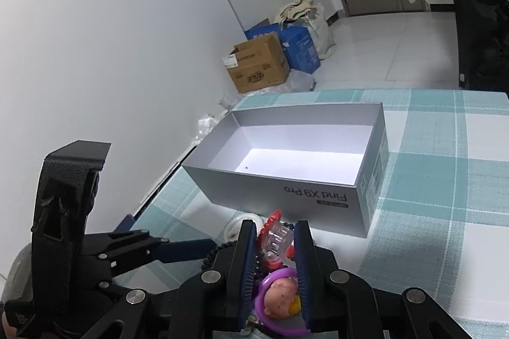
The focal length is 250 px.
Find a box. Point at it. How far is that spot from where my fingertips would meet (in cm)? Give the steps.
Where the fingertips would meet: pixel (278, 232), depth ≈ 12.9 cm
Box: pixel (256, 64), depth ≈ 112.7 cm
Ahead = object depth - fingertip depth = 112.7 - 12.9 = 99.8 cm
Right of the fingertips ≈ -9.5 cm
Down from the fingertips ≈ -50.3 cm
Distance = √(ahead² + right² + down²) = √(99.8² + (-9.5)² + (-50.3)²) = 112.2 cm
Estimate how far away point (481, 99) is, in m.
0.225
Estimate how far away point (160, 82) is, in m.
0.985
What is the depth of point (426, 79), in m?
0.987
